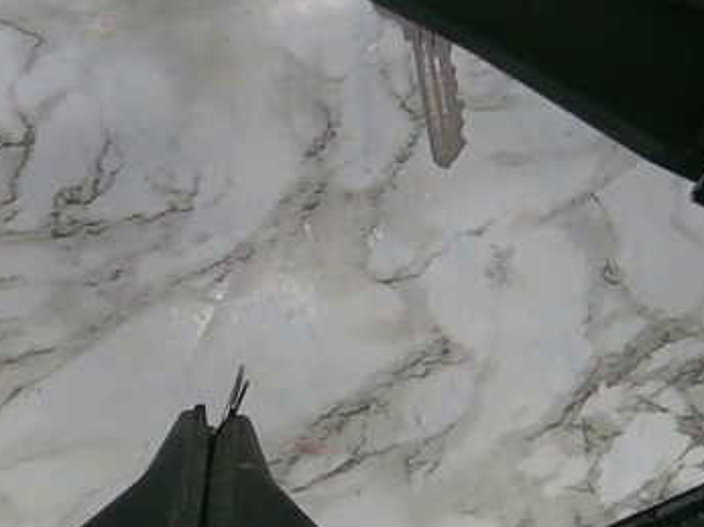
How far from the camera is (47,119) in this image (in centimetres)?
23.9

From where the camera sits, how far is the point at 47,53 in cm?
23.7

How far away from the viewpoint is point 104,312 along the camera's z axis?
0.256 metres

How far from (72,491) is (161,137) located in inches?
4.85

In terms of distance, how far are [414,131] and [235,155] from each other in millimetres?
71

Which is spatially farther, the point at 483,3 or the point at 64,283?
the point at 64,283

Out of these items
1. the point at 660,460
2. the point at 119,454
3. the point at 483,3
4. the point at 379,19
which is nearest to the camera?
the point at 483,3

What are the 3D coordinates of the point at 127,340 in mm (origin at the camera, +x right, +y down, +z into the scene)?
(-76, 26, 261)

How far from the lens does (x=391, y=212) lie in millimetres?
304

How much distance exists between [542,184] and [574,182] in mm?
17

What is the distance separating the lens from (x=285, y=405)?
0.964 feet

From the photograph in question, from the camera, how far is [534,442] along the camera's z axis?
357 mm

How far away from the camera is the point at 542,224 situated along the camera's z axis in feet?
1.115

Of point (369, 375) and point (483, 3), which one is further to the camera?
point (369, 375)

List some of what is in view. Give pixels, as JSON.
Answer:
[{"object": "pale silvery key", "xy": [436, 100]}, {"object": "keyring", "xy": [239, 387]}]

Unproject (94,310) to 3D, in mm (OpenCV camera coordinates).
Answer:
(-85, 15, 254)

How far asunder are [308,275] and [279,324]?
0.020 m

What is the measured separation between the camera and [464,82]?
31.3cm
